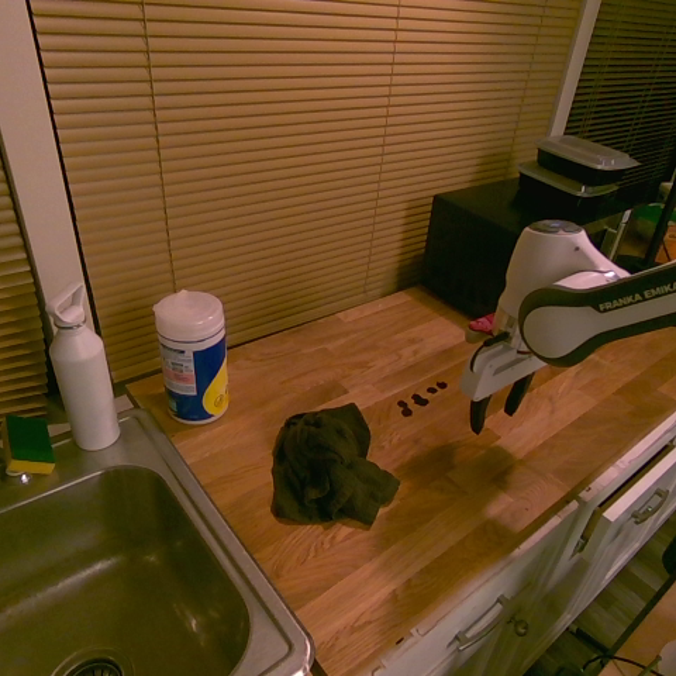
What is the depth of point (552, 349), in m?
0.652
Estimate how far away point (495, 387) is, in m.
0.828
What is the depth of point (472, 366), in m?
0.789
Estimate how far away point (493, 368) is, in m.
0.795
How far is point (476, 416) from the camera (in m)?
0.883
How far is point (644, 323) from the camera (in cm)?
58.4
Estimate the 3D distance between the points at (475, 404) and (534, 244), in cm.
27.2
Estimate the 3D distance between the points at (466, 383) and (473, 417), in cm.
10.4
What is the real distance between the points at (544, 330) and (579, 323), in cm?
4.0
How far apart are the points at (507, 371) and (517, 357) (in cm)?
2.6
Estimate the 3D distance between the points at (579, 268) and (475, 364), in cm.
18.6
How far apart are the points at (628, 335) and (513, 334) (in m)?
0.201
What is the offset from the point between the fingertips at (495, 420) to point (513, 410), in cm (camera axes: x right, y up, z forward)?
3.5, 1.4, 1.4
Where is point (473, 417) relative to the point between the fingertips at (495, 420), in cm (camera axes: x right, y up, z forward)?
-4.4, 1.0, -3.8
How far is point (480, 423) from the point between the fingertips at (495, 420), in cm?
5.9
